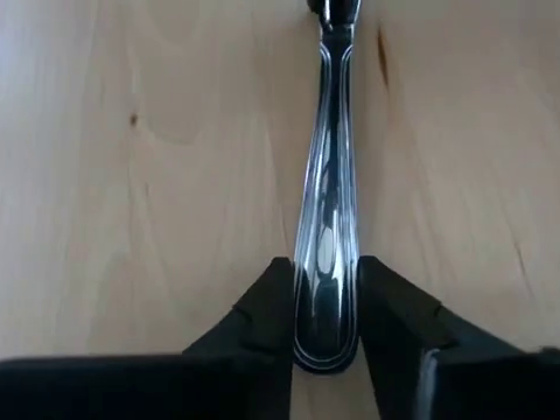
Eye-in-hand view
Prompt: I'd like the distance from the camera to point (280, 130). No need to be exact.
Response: about 10 cm

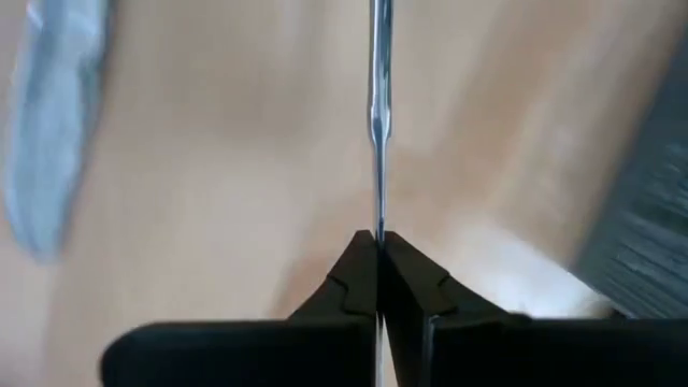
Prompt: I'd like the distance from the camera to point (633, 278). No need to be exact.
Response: about 21 cm

